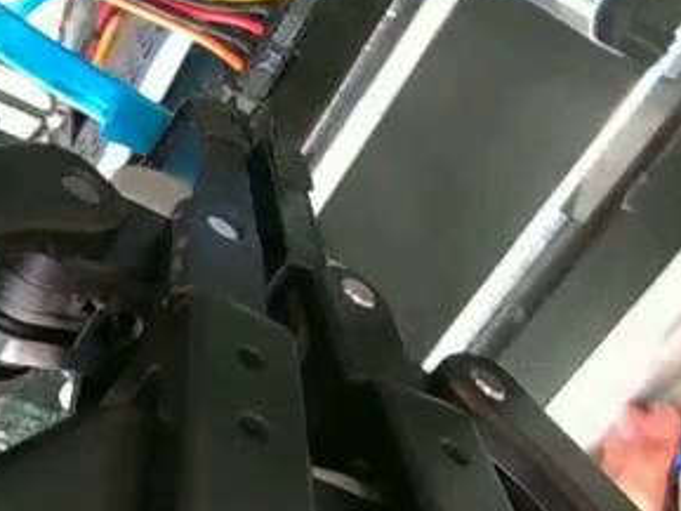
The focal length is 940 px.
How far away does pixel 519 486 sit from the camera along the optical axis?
114 mm

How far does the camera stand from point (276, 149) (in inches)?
5.99

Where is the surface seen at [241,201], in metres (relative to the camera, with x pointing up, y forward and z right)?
(0.007, 0.128, -0.014)

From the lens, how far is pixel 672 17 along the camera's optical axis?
0.573ft

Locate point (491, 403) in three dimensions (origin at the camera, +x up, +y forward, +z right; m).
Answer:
(-0.018, 0.121, 0.018)

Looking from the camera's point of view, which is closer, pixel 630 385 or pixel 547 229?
pixel 547 229

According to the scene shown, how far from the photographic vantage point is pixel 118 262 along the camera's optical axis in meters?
0.109

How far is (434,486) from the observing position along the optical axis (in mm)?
89

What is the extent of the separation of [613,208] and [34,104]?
205mm

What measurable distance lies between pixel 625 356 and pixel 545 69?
0.243m

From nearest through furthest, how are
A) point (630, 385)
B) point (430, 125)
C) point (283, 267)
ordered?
1. point (283, 267)
2. point (430, 125)
3. point (630, 385)

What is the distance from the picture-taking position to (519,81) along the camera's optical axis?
0.247m

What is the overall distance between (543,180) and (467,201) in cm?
3.2

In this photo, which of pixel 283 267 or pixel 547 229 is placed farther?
pixel 547 229

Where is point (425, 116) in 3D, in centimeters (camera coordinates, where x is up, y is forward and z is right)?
(4.2, 29.1, 2.5)

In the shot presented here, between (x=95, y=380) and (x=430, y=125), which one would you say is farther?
(x=430, y=125)

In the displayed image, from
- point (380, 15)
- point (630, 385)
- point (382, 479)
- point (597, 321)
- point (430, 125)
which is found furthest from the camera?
point (630, 385)

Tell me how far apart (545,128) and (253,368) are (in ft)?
0.494

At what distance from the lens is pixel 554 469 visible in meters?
0.114

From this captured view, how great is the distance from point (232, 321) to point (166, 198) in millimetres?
36

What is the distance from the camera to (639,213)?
0.189 metres

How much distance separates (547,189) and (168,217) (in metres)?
0.116

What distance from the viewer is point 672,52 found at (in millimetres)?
181
